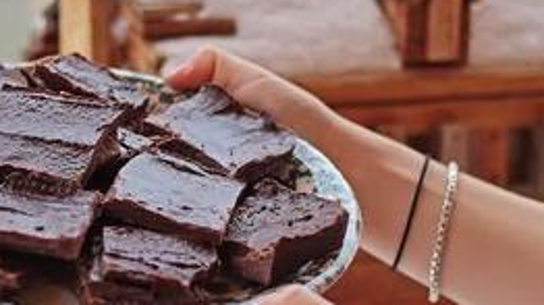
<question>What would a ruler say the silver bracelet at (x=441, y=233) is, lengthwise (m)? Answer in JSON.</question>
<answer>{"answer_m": 0.073}</answer>
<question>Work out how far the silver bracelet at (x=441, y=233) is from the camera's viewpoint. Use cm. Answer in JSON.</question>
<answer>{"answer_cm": 126.0}</answer>
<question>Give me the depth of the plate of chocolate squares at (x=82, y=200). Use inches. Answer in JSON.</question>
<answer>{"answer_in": 43.4}</answer>
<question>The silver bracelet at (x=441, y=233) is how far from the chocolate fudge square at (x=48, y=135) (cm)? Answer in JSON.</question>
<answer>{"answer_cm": 24.5}</answer>
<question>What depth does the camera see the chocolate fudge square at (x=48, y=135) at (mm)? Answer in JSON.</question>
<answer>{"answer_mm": 1132}</answer>
